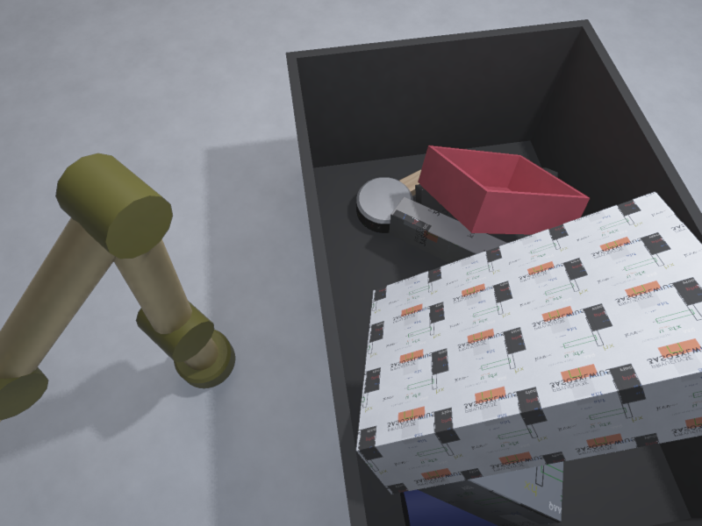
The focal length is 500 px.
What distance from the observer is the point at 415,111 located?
73.7cm

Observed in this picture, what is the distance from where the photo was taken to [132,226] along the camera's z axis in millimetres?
356

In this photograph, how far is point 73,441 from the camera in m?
0.617

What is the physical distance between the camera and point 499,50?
661mm

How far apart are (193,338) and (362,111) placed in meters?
0.402

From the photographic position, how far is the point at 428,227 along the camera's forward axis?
65.9 centimetres

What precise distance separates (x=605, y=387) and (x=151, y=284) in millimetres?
360

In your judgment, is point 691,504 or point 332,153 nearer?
point 691,504

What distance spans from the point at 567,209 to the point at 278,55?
0.624 m

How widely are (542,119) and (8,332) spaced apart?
0.755 metres

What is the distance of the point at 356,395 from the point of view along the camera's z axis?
0.639m

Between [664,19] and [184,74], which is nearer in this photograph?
[184,74]

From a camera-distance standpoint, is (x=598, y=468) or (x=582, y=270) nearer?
(x=582, y=270)

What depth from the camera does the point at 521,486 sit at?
0.424 metres

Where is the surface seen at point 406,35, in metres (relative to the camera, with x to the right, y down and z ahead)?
(0.109, -0.445, 0.970)

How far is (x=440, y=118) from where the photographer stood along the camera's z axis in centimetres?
75.8

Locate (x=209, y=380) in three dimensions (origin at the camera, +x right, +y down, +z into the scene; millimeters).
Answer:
(-177, 148, 621)

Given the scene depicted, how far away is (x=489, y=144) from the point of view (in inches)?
32.68

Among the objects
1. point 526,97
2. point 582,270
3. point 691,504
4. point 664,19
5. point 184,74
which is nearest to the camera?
point 582,270

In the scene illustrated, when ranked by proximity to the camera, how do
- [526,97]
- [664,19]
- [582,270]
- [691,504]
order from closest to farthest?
[582,270], [691,504], [526,97], [664,19]

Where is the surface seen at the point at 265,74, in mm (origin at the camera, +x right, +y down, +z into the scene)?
(-159, -351, 921)

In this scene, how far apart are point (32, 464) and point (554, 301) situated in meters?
0.627

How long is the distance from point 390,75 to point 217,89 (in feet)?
1.257
